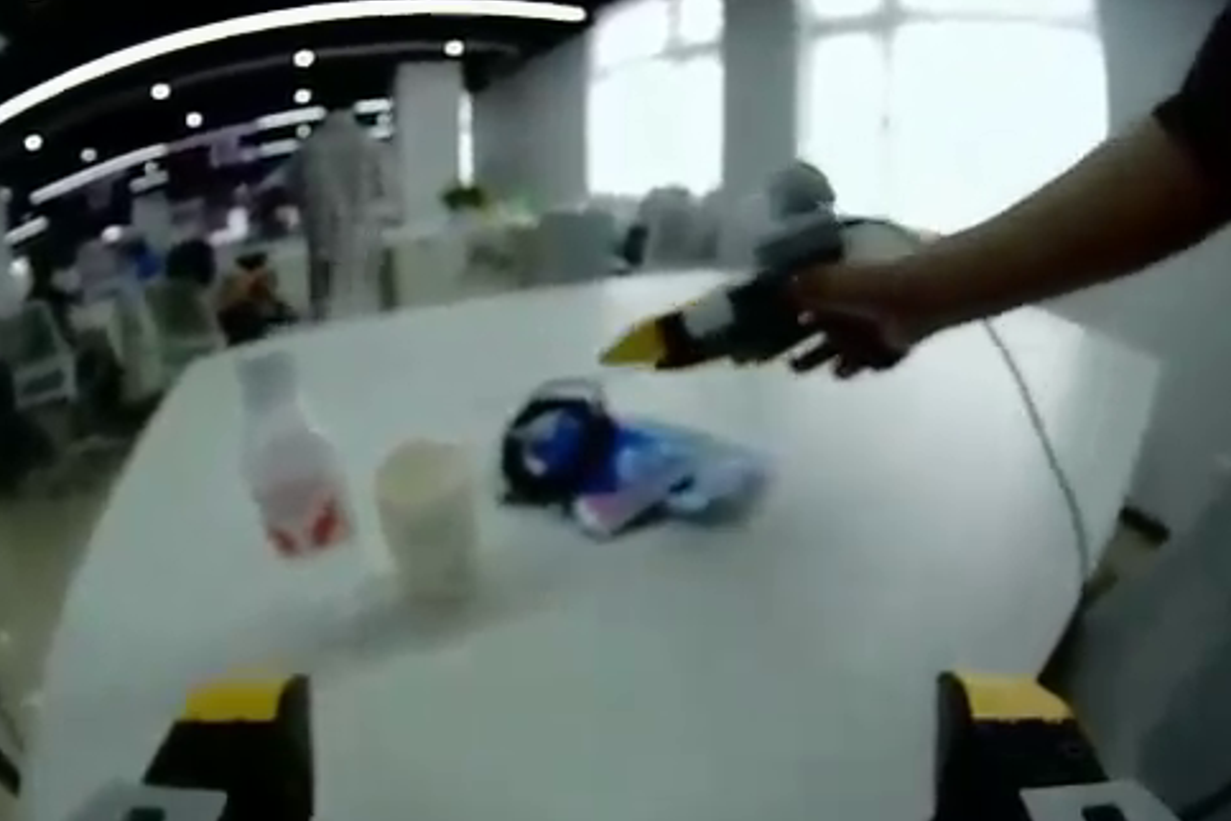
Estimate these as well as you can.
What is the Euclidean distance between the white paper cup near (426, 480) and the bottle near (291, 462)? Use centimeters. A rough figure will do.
8 cm
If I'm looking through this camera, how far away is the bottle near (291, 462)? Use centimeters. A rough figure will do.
25 cm
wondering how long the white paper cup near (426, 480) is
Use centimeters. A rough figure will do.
10 cm
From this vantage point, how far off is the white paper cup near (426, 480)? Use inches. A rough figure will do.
12 in
